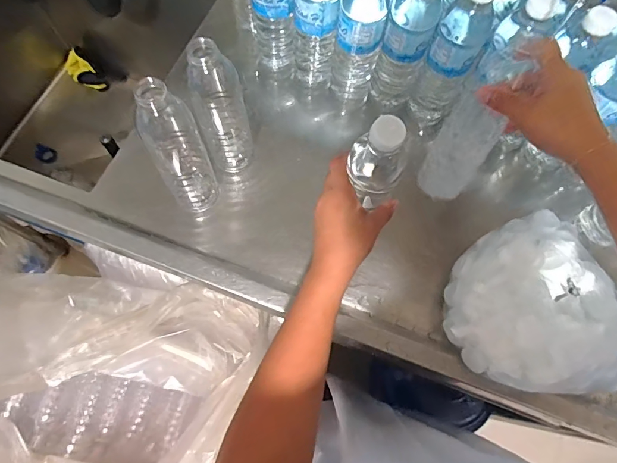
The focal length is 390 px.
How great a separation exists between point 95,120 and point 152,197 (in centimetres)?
64.0

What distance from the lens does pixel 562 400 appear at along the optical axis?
0.47 meters

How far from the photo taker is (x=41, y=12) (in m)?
0.92

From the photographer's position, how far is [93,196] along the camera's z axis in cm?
53.2

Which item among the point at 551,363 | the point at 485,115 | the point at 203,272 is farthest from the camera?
the point at 203,272

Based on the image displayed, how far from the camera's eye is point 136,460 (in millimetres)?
758

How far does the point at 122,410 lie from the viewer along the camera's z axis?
2.476 feet

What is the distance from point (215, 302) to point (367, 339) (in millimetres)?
314

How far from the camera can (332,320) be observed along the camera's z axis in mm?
378

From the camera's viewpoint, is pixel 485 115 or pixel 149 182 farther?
pixel 149 182

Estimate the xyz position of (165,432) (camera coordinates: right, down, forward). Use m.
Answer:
(-0.301, 0.425, 0.815)

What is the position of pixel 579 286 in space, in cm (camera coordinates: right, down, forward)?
(31.7, 6.4, 45.2)

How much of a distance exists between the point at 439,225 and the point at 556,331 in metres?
0.20

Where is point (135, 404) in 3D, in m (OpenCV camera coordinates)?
(-0.348, 0.348, 0.778)

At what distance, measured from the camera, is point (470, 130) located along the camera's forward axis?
0.46 m

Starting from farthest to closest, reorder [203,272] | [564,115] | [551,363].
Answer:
[203,272], [551,363], [564,115]

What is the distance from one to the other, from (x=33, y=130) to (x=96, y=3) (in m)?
0.45

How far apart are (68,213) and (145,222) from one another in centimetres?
10.4

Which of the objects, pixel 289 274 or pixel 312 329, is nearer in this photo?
pixel 312 329

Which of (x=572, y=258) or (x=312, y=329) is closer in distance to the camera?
(x=312, y=329)

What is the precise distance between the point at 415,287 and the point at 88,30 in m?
1.03

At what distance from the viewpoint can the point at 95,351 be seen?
0.63 m

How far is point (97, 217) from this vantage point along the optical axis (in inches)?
20.56
